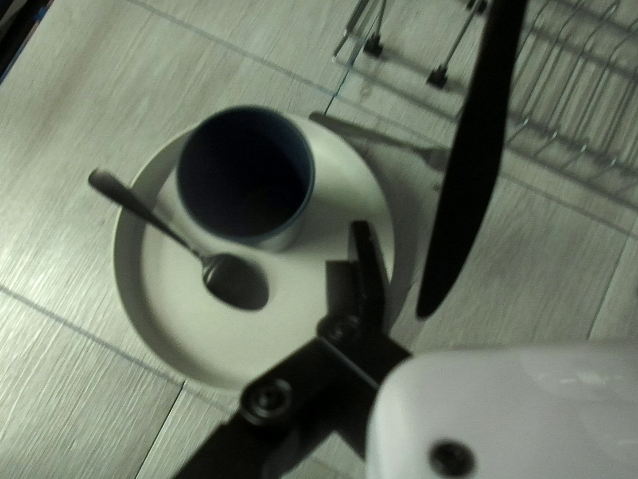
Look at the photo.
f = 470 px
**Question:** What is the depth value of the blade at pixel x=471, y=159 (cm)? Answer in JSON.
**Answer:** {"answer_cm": 16.4}

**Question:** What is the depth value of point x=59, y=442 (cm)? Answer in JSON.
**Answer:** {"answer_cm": 41.8}

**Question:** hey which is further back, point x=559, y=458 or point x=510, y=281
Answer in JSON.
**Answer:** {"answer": "point x=510, y=281"}

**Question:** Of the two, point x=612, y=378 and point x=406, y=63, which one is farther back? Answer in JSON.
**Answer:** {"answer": "point x=406, y=63"}

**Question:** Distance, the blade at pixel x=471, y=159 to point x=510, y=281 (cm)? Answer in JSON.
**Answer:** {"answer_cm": 30.9}

